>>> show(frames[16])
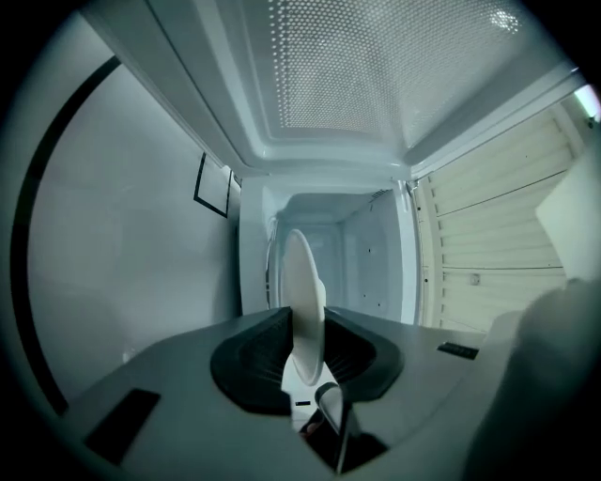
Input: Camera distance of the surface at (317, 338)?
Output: approx. 80 mm
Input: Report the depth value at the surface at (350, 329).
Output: approx. 61 mm
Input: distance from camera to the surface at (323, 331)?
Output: approx. 81 mm
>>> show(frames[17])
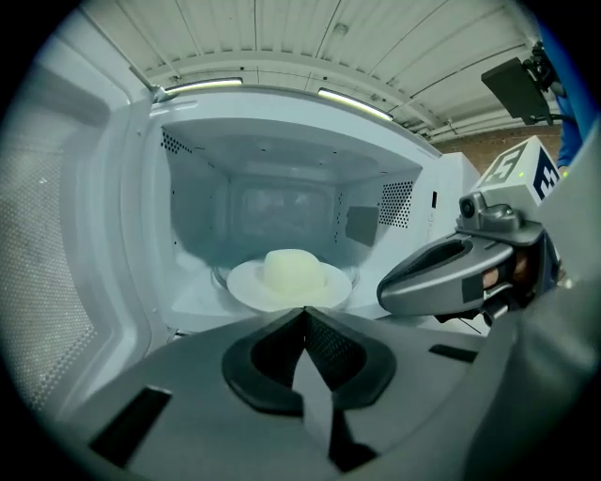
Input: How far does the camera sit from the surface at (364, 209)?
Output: approx. 260 mm
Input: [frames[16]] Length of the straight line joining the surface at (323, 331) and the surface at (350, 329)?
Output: approx. 27 mm
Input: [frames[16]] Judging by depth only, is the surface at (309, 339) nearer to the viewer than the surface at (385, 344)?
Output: no
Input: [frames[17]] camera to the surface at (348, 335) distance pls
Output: approx. 63 mm
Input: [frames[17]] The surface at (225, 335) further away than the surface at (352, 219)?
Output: no
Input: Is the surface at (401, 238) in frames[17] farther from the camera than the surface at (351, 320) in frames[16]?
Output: yes
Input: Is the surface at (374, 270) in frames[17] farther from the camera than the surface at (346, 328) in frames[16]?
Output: yes
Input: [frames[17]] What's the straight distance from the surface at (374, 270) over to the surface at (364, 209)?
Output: approx. 117 mm
